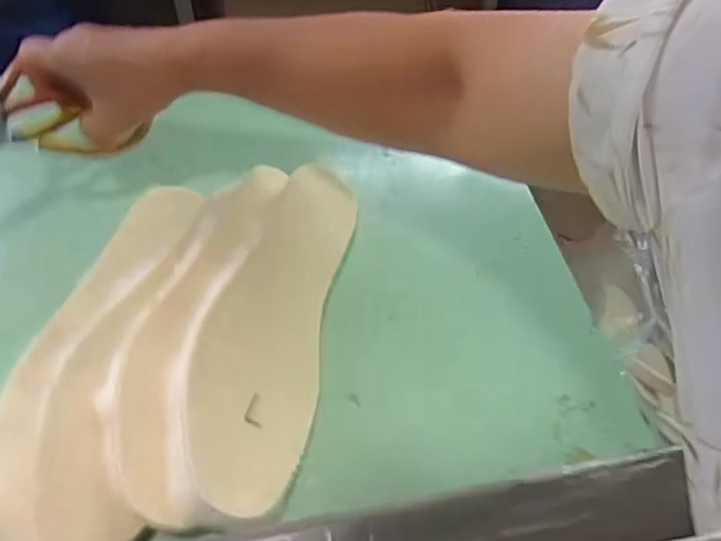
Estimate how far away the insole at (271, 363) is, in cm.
40.9
